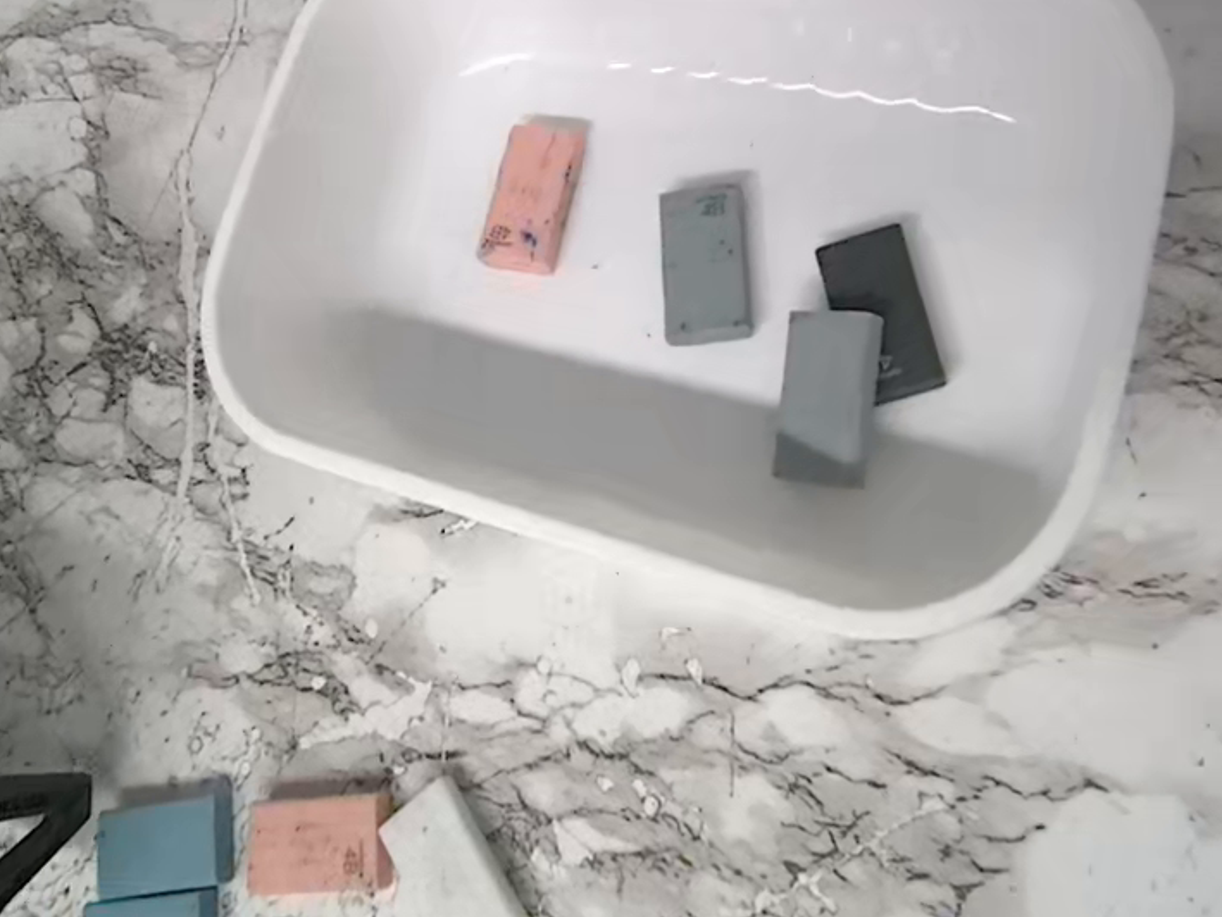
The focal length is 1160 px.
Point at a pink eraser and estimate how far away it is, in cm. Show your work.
Location: (545, 152)
Opposite edges: (514, 270), (552, 119)
Size in pixels = sqrt((552 - 514)**2 + (270 - 119)**2) = 156 px
Real size ~ 4.9 cm
Distance = focal length * real size / size in pixels = 1160 * 4.9 / 156 = 36.4 cm
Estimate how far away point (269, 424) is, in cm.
32.6
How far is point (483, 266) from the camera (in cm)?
38.9
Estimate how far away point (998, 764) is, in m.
0.29
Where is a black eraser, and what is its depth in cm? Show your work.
Location: (866, 268)
Opposite edges: (856, 235), (903, 397)
Size in pixels = sqrt((903 - 856)**2 + (397 - 235)**2) = 169 px
Real size ~ 4.6 cm
Distance = focal length * real size / size in pixels = 1160 * 4.6 / 169 = 31.6 cm
